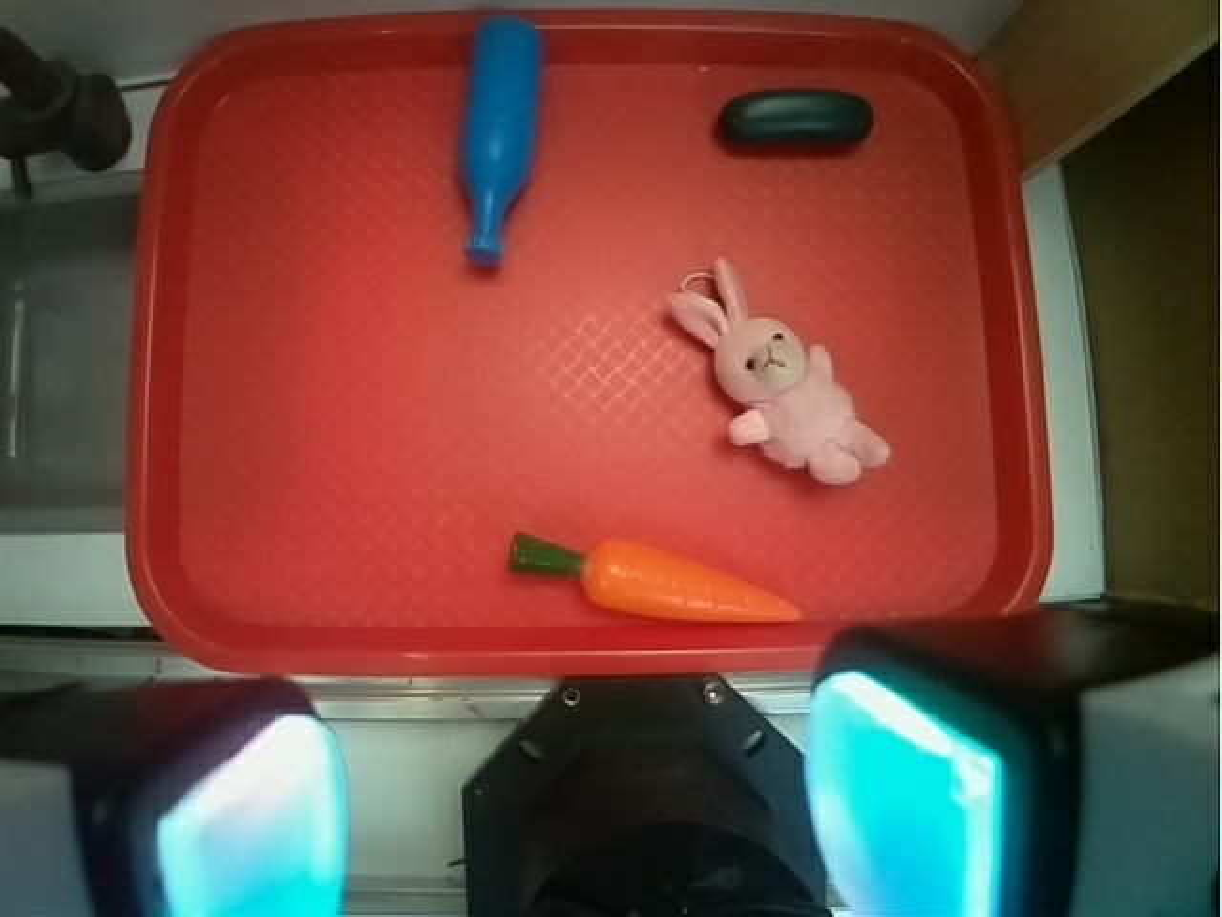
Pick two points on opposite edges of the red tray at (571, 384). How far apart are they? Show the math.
Actual size ≈ 42.2 cm
Edge pixels: (134, 344), (1035, 344)
Size in the image = 1035 - 134 = 901 px
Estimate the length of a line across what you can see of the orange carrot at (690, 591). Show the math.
Actual size ≈ 13.1 cm
Edge pixels: (510, 552), (801, 616)
Size in the image = sqrt((801 - 510)^2 + (616 - 552)^2) = 298 px
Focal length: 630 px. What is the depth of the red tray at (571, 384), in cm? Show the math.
Depth = focal length * actual size / size in the image = 630 * 42.2 / 901 = 29.5 cm
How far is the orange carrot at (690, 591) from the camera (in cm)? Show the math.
Depth = focal length * actual size / size in the image = 630 * 13.1 / 298 = 27.7 cm
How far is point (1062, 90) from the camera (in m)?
0.26
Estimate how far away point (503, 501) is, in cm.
29.1
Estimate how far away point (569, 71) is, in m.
0.31
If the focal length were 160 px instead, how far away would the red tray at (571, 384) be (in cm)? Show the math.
Depth = focal length * actual size / size in the image = 160 * 42.2 / 901 = 7.5 cm
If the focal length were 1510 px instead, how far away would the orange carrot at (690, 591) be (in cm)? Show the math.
Depth = focal length * actual size / size in the image = 1510 * 13.1 / 298 = 66.4 cm
